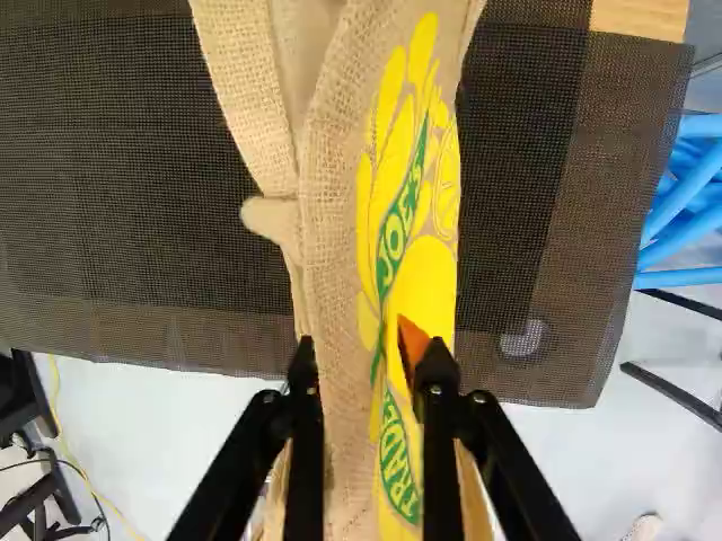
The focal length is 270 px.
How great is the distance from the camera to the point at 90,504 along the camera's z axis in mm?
1483

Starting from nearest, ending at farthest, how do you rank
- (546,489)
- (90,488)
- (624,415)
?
(546,489)
(624,415)
(90,488)

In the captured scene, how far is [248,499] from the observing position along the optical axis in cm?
10.0

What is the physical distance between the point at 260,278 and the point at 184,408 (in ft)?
4.21

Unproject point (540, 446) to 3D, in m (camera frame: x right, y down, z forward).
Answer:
(0.781, 0.771, 1.236)

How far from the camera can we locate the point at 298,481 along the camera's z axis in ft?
0.30

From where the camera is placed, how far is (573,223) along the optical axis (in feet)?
1.18

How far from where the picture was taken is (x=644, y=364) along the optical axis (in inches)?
43.10

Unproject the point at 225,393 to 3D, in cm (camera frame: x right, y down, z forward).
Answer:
(-68.1, 52.3, 124.1)

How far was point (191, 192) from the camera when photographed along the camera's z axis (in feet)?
1.24

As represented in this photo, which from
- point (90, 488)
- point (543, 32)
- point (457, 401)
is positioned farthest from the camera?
point (90, 488)

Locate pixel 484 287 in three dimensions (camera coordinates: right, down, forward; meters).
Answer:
(0.161, 0.010, 0.389)

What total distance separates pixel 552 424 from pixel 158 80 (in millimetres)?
1654

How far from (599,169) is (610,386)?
48.16 inches

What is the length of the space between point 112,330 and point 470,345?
587 mm

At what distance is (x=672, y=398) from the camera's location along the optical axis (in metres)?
0.89

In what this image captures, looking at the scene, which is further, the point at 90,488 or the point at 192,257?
the point at 90,488

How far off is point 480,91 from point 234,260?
399 millimetres

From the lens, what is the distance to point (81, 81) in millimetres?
350

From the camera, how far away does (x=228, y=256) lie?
1.310 ft

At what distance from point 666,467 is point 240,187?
6.782ft

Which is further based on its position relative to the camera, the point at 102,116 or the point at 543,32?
the point at 102,116

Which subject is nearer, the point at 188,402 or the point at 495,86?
the point at 495,86
